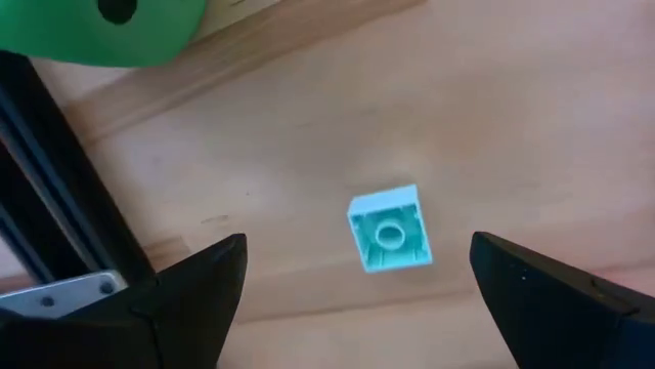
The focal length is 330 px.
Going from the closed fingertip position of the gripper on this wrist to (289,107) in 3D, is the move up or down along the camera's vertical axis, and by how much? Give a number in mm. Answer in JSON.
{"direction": "up", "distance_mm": 58}

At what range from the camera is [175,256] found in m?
0.212

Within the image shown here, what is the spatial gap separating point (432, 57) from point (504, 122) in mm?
42

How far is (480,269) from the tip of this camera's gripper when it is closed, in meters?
0.037

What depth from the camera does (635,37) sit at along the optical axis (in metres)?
0.124

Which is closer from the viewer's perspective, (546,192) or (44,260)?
(546,192)

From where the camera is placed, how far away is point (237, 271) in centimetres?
9.9

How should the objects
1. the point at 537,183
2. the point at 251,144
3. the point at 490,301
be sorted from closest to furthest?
the point at 490,301, the point at 537,183, the point at 251,144

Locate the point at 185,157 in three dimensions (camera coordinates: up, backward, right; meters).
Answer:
(0.017, -0.183, -0.080)

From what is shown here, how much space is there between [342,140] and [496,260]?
9.1cm

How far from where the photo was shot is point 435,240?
0.171m

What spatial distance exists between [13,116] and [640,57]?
11.36 inches

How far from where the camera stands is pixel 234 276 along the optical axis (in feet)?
0.313

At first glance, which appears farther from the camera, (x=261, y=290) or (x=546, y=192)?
(x=261, y=290)

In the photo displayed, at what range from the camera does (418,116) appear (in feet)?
0.493

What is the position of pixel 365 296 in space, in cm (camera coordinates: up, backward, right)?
(-6.4, -19.4, 2.1)

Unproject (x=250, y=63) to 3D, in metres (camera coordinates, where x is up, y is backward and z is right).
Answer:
(0.059, -0.156, -0.038)

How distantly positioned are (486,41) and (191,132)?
0.482 ft

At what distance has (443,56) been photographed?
0.139 m

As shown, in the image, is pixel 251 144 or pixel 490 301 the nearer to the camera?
pixel 490 301

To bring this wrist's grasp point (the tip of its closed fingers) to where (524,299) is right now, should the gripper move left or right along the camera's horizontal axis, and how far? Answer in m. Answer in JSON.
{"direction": "right", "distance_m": 0.038}

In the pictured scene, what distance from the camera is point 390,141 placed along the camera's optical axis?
15.7 cm

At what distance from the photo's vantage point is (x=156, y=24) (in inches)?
5.00

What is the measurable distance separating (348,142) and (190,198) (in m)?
0.099

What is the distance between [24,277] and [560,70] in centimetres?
35.3

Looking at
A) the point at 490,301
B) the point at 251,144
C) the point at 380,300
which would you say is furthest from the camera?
the point at 380,300

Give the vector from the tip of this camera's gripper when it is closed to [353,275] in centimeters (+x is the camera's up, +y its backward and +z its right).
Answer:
(-3.1, -8.0, 0.3)
